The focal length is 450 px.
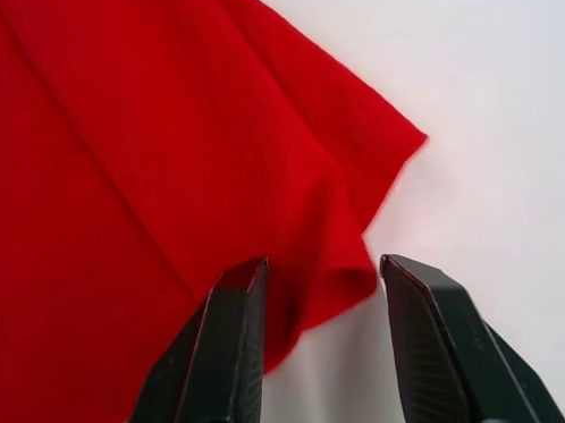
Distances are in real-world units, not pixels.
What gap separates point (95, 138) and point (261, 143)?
0.137 ft

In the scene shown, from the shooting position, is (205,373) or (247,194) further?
(247,194)

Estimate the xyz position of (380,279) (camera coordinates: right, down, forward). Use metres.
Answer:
(0.023, 0.016, 0.103)

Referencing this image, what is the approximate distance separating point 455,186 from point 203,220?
0.065m

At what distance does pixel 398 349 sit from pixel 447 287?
1.9 cm

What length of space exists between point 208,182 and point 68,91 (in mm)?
45

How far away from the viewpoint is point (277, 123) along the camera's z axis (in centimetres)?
11.0

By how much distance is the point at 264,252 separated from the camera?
0.102 meters

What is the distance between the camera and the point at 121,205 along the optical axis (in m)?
0.109

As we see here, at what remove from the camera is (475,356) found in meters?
0.061

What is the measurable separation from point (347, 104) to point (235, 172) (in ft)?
0.108

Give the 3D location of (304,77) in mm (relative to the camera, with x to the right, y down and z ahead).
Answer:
(6, -35, 117)

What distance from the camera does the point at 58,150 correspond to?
0.114m

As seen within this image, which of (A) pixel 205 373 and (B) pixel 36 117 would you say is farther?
(B) pixel 36 117

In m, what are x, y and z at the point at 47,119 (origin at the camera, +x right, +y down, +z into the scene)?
(-0.061, -0.024, 0.117)

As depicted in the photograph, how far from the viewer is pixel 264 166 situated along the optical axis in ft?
0.351

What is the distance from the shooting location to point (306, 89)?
4.57 inches

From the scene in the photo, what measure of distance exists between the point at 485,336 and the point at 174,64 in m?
0.100

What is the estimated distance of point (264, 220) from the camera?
0.339 ft

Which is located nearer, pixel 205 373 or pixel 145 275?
pixel 205 373

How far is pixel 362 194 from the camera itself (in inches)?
4.27
